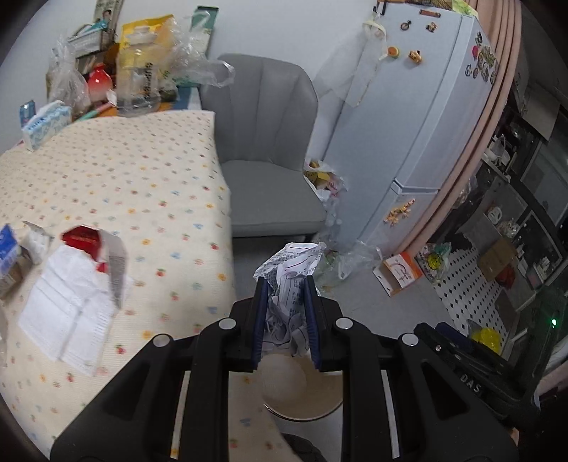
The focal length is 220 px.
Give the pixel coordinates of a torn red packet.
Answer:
[83,239]

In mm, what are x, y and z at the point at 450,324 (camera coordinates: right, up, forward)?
(1136, -656, 1057)

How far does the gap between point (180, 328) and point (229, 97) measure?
0.830 metres

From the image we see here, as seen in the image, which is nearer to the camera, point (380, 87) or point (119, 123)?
point (119, 123)

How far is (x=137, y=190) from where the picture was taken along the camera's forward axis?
8.44 inches

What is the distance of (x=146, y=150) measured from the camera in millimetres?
279

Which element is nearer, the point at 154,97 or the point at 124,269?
the point at 124,269

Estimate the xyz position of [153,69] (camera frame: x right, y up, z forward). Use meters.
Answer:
(-0.285, 0.348, 0.319)

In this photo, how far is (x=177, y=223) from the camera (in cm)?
19.8

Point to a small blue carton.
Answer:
(9, 249)

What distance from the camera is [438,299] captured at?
1.193m

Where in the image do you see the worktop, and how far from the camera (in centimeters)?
(142, 170), 24.3 centimeters

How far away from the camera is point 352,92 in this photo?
2.852 ft

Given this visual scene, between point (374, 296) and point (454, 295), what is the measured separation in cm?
84.1

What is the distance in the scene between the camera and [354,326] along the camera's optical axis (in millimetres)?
74

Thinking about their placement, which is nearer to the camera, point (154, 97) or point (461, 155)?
point (154, 97)

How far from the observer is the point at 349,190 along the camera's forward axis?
1084mm

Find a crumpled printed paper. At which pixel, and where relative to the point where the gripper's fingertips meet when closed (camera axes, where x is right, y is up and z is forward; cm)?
(291,270), offset (0.4, 1.1, -0.9)

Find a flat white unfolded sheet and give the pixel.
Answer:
[71,305]

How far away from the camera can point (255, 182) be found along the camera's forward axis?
802mm

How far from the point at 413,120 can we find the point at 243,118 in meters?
0.681

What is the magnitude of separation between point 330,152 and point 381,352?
1.230 metres
